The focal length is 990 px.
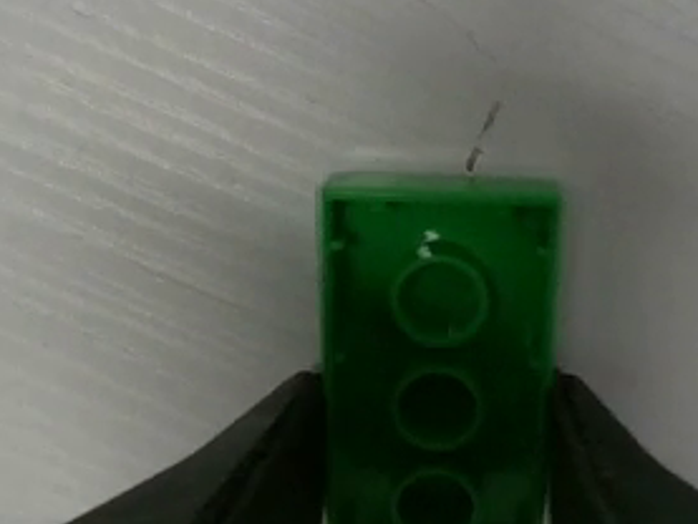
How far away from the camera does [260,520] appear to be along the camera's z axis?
0.10m

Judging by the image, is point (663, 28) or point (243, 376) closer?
point (663, 28)

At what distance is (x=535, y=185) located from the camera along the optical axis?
0.425ft

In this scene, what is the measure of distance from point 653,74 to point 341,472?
2.78 inches

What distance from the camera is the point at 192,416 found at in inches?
6.08

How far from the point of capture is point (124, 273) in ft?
0.49

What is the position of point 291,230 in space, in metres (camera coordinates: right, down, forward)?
(-0.008, -0.004, 0.143)

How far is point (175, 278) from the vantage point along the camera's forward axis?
0.15 meters

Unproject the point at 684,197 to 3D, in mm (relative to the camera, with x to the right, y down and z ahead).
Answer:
(47, -9, 134)

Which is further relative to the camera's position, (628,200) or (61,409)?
(61,409)

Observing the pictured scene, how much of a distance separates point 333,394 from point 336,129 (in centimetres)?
3.6

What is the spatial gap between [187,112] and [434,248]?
39 mm

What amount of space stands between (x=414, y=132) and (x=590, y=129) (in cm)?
2.4

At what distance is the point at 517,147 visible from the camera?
5.31 inches

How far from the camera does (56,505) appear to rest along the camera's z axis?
0.533 feet

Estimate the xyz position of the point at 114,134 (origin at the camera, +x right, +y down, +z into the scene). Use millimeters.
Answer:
(-32, -17, 142)

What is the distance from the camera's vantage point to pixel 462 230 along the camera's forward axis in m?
0.13

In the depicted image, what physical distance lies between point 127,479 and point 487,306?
0.07 m

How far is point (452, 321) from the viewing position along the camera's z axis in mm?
133

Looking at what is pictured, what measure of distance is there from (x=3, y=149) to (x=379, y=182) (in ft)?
0.17
